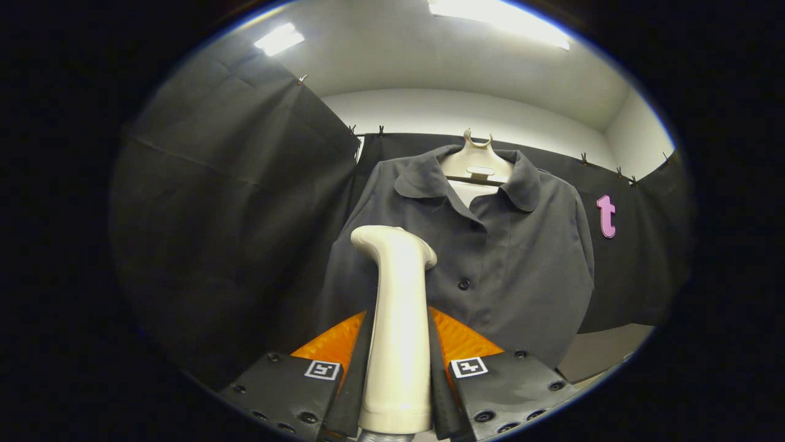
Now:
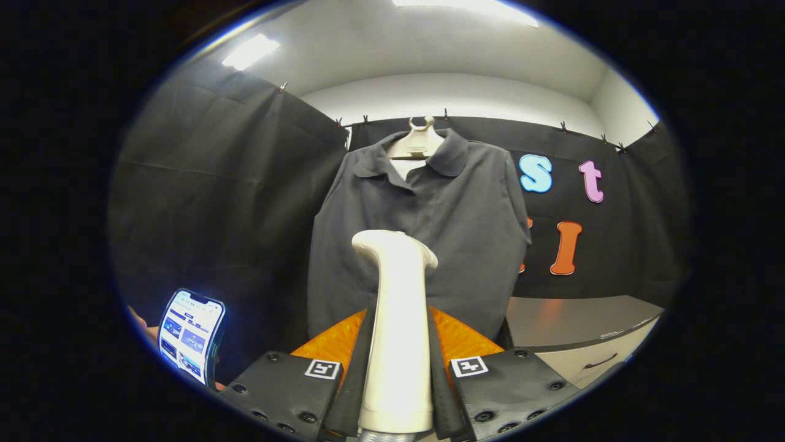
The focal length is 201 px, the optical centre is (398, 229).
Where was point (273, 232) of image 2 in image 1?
[264, 245]
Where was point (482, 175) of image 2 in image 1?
[555, 212]
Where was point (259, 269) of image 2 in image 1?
[244, 288]
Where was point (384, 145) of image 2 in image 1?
[438, 158]
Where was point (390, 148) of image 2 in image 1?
[442, 164]
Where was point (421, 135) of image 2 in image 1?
[479, 153]
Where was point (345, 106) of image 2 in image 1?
[359, 114]
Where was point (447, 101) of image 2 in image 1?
[468, 122]
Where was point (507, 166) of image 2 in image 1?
[577, 203]
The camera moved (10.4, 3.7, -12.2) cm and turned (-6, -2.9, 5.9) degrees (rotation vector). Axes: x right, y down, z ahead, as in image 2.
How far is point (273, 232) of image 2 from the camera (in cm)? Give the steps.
Same point in image 1: (264, 245)
Lens distortion: too large to triangulate
Depth ≈ 78.1 cm
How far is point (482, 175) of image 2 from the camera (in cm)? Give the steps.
Same point in image 1: (555, 212)
Lens distortion: too large to triangulate
Depth ≈ 36.5 cm
